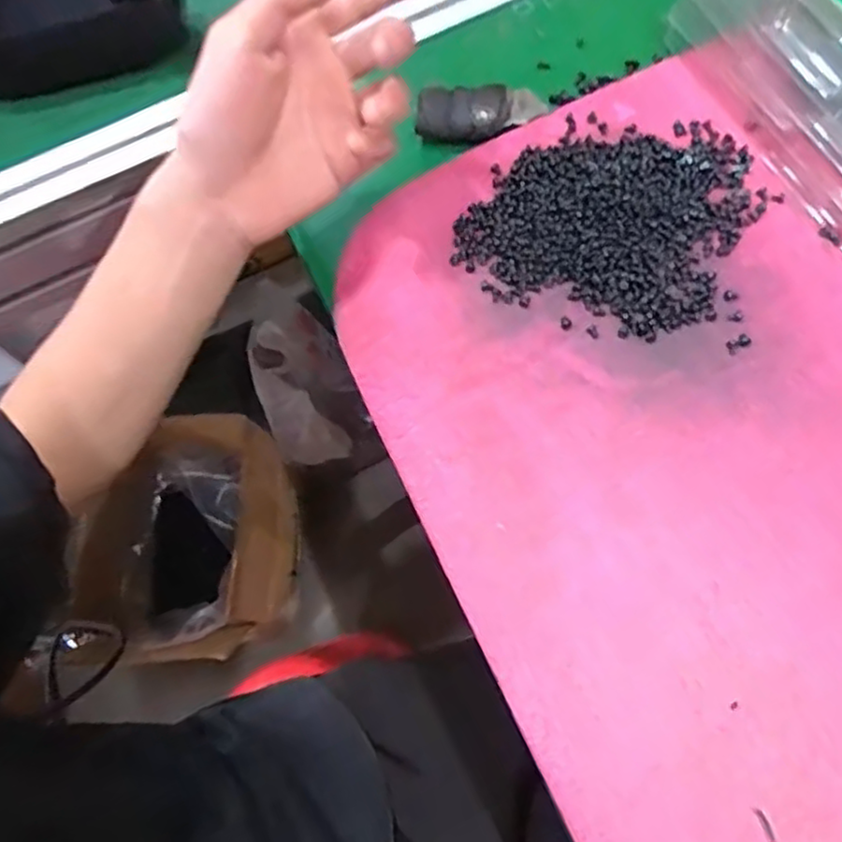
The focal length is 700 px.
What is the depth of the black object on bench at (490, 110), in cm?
39.9
